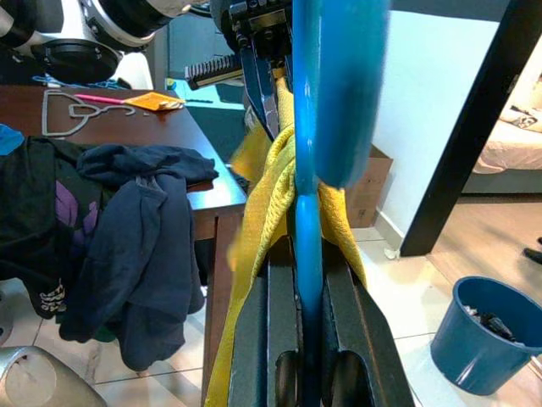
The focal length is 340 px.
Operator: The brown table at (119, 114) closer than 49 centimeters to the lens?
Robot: No
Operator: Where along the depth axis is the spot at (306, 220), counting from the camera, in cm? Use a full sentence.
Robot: Looking through the camera, the spot at (306, 220) is about 8.1 centimeters away.
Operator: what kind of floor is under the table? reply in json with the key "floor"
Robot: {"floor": "light-coloured tiles"}
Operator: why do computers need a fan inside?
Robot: a fan moves hot air away so the parts don't overheat.
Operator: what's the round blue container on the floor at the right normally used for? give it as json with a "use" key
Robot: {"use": "holding trash"}
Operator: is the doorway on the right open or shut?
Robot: open
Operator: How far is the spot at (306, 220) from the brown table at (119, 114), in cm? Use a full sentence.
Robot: A straight line from the spot at (306, 220) to the brown table at (119, 114) would be 88.9 centimeters long.
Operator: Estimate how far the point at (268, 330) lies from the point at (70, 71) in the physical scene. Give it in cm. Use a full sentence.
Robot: The segment joining the point at (70, 71) and the point at (268, 330) has a length of 35.7 centimeters.
